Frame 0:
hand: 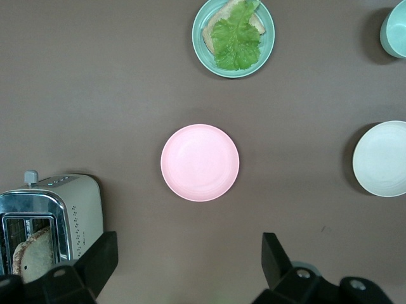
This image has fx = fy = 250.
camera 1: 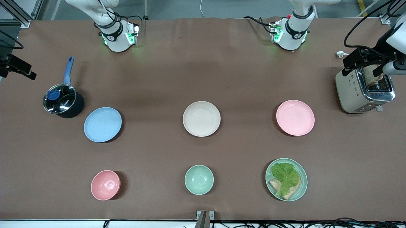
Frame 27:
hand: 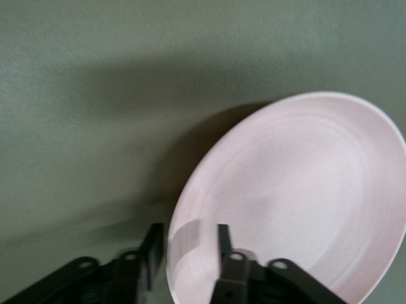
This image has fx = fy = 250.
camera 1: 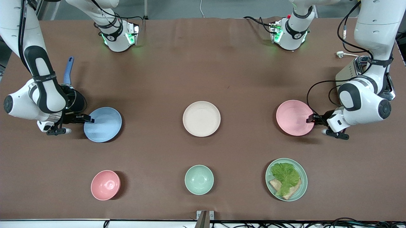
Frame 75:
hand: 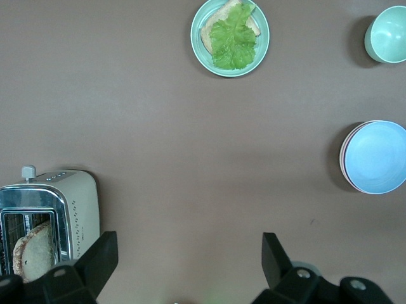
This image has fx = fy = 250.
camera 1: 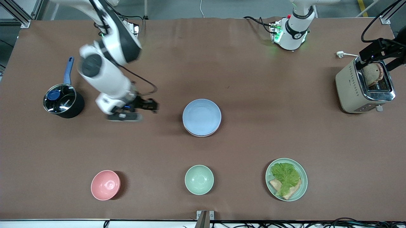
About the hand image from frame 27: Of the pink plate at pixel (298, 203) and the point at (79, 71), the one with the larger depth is the pink plate at pixel (298, 203).
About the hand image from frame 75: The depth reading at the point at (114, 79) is 24.5 inches.
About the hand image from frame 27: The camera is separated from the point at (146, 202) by 6.4 inches.
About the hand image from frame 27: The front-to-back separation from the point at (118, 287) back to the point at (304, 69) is 3.0 inches.
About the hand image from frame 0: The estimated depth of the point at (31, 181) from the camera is 20.5 inches.
